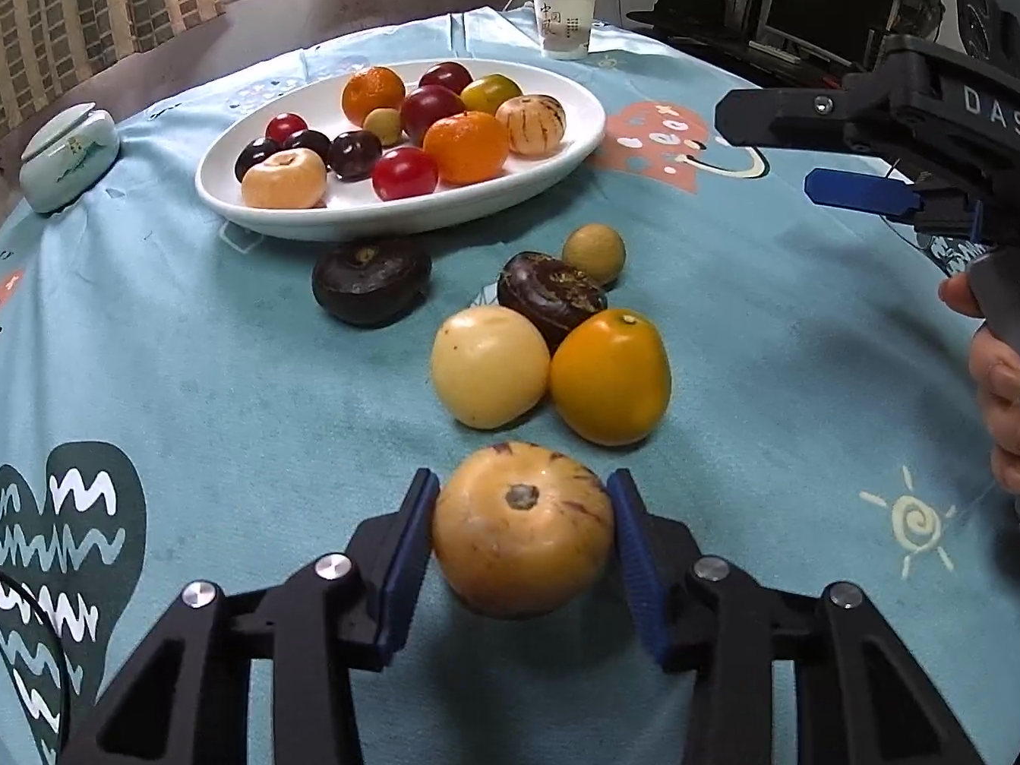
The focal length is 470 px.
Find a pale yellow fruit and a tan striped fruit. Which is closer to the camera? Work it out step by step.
Pale yellow fruit: pixel (489, 366), depth ≈ 13.6 cm
Tan striped fruit: pixel (523, 529), depth ≈ 9.8 cm
Compare the depths: 9.8 < 13.6
Closer to the camera: tan striped fruit
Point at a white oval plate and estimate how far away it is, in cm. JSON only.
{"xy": [370, 222], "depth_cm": 17.8}
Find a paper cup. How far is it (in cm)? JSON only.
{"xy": [565, 23], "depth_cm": 39.8}
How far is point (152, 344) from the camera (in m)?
0.172
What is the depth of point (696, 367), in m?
0.170
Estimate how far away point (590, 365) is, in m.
0.129
